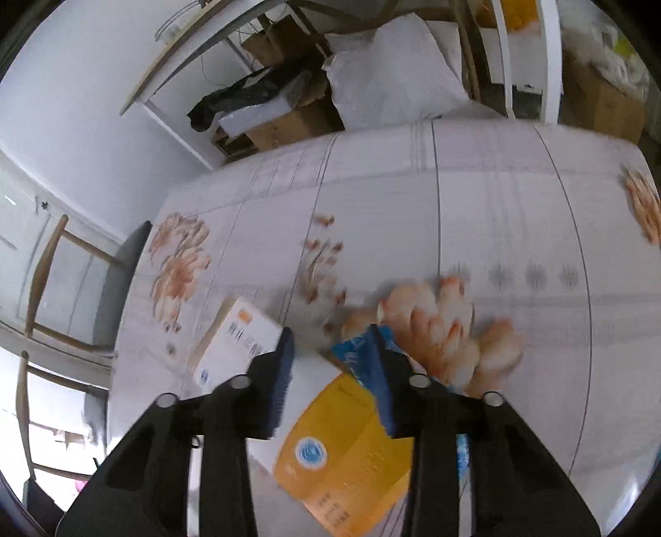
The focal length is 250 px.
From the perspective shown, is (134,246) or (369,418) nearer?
(369,418)

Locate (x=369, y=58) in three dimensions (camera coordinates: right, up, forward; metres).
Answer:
(0.144, 0.734, 0.633)

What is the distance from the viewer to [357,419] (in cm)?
8.7

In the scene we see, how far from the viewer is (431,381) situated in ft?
0.245

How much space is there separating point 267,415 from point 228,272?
7.14 inches

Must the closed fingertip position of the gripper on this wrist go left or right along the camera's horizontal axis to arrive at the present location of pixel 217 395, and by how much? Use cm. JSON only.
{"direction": "left", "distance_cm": 3.6}

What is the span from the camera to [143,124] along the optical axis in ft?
3.046

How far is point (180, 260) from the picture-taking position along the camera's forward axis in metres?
0.282

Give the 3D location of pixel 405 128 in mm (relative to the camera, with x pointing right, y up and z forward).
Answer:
(73, 134, 202)

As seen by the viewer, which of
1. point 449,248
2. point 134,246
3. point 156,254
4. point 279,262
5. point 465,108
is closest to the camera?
point 449,248

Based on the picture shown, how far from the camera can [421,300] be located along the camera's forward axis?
0.139 meters

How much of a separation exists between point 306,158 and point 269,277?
5.26 inches

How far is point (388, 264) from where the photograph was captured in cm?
15.8

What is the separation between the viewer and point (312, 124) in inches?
30.48

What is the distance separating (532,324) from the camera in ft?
0.334

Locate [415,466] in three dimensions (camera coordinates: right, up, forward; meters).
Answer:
(0.022, -0.048, 0.046)

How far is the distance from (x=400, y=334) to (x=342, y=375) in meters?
0.052

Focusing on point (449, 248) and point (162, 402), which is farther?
point (449, 248)

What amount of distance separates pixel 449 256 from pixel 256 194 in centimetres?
20.5

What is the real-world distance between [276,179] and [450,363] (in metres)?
0.232

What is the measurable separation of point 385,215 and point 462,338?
0.097m

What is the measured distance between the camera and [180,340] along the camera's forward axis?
22.1 centimetres

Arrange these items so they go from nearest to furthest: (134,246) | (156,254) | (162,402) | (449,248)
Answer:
1. (162,402)
2. (449,248)
3. (156,254)
4. (134,246)

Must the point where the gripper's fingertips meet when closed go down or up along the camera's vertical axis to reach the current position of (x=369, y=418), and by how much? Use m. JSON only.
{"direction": "down", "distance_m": 0.020}

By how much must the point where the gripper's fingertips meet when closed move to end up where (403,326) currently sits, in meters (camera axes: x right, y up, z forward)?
(0.042, 0.006, 0.008)

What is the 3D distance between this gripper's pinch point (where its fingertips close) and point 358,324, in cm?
2.8

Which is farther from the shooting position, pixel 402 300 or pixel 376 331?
pixel 402 300
